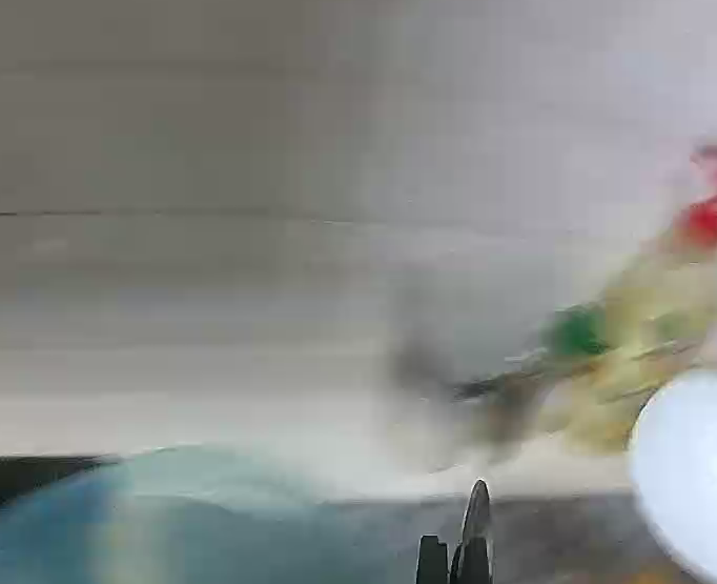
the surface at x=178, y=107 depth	39.8cm
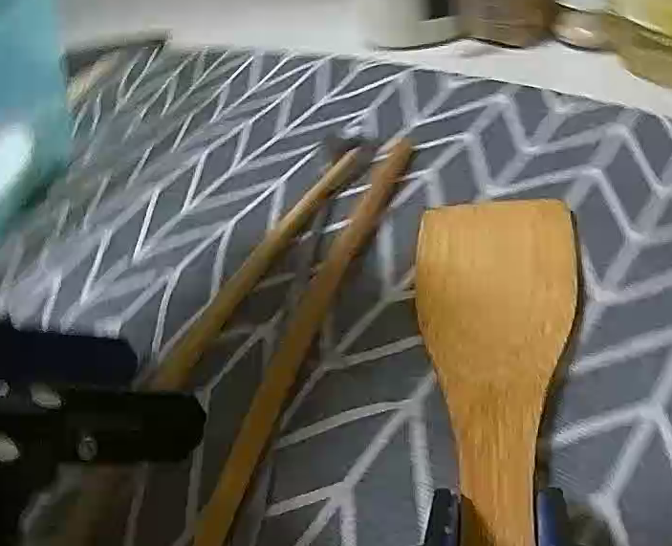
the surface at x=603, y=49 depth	28.7cm
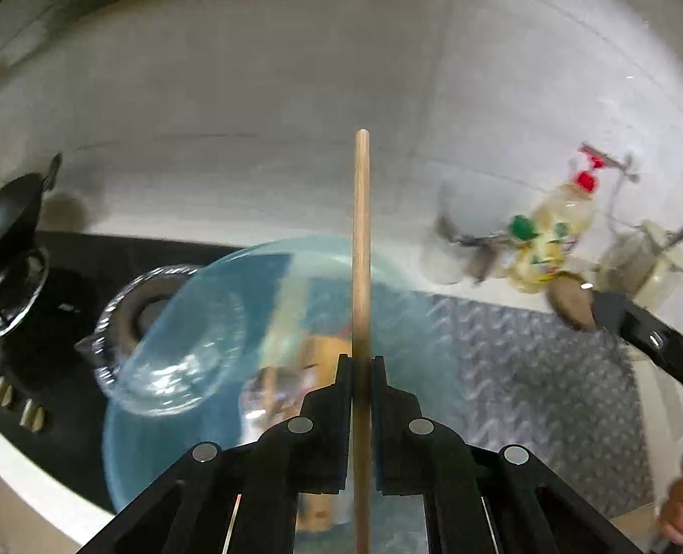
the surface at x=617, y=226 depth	44.9cm
